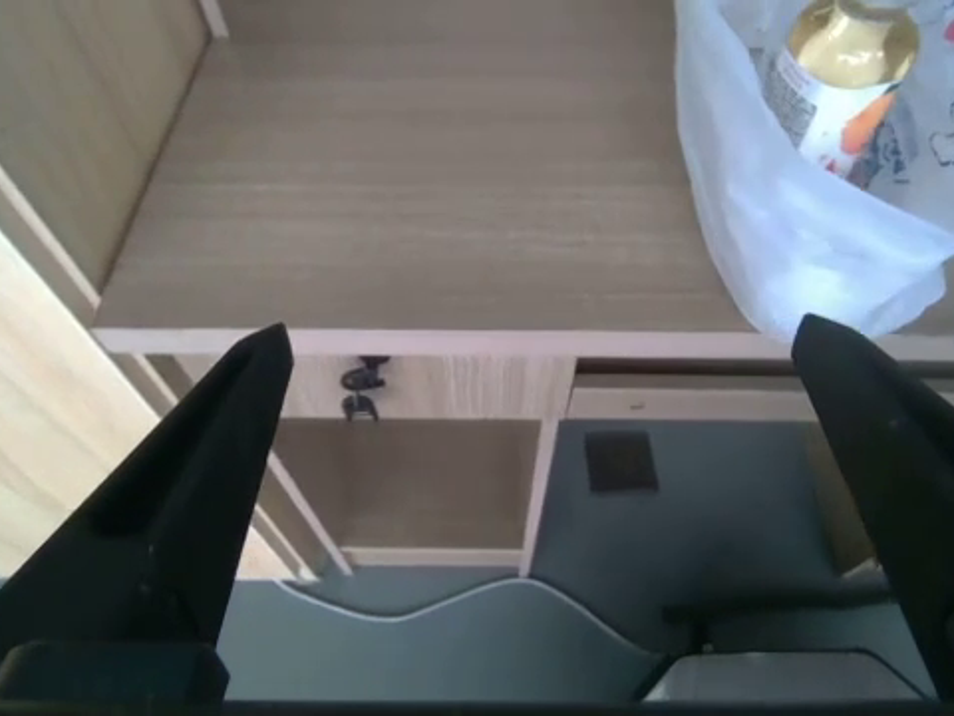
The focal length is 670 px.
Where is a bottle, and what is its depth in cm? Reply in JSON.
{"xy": [839, 68], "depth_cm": 35.4}
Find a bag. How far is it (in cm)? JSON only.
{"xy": [829, 249], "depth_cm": 34.1}
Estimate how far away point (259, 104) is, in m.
0.542
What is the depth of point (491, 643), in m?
0.985
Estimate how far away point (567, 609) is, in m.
1.013
